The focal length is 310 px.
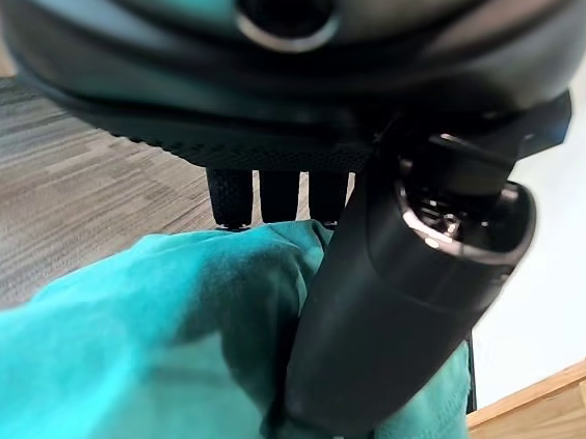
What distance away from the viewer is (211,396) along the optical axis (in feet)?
0.248

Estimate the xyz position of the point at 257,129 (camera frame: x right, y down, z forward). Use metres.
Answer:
(-0.007, -0.018, 0.063)

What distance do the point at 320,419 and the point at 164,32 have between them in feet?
0.279

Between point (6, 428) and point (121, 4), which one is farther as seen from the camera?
point (6, 428)

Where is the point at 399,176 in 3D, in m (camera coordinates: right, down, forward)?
(0.019, -0.008, 0.056)

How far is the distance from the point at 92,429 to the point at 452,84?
9.5cm

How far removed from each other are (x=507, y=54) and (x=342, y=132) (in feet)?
0.095

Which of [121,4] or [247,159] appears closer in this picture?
[121,4]

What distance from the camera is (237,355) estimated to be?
0.081 m

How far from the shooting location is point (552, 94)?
0.054 metres

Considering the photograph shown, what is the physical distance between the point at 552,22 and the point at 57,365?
0.380 feet

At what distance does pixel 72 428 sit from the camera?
0.221 ft

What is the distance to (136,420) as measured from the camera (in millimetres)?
69

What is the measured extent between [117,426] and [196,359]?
0.064 feet

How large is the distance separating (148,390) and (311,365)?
37 mm

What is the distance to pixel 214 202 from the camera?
12.3cm

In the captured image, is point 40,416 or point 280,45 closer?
point 280,45

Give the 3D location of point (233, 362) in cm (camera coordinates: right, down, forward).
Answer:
(-1.5, 3.7, 8.0)

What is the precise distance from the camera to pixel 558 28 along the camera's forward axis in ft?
0.143

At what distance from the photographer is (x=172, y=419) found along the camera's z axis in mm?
71

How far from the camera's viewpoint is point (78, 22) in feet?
0.146
